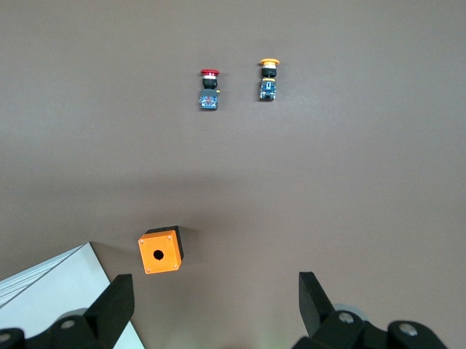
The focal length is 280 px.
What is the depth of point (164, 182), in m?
0.623
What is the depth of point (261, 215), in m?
0.631
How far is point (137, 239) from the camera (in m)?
0.644
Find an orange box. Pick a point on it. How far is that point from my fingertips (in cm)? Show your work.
Where the fingertips would meet: pixel (216, 278), depth ≈ 16.4 cm
Orange box: pixel (161, 247), depth ≈ 58.0 cm
Forward = object depth - fingertip depth = 58.0 - 16.4 = 41.6 cm
Right of the fingertips ≈ -14.1 cm
Down from the fingertips ≈ 8.9 cm
Total distance = sqrt(forward^2 + right^2 + down^2) = sqrt(41.6^2 + (-14.1)^2 + 8.9^2) = 44.8 cm
